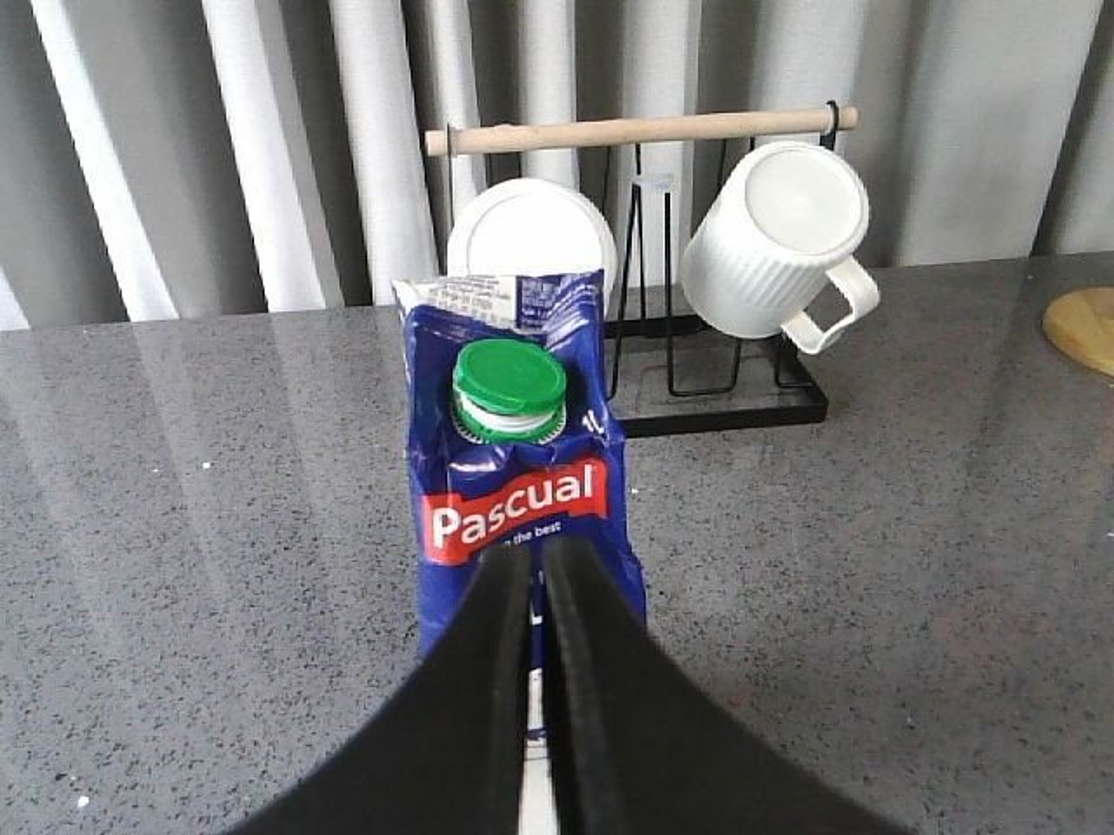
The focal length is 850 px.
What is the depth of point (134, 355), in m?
0.616
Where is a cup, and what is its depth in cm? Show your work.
Position in the image: (784, 227)
Endpoints: (745, 336), (847, 166)
Size in pixels = sqrt((847 - 745)^2 + (336 - 166)^2) = 198 px
Physical size ≈ 11.0 cm
Depth = focal length * physical size / size in pixels = 850 * 11.0 / 198 = 47.2 cm
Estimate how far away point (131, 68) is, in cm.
57.3
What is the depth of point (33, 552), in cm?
44.7
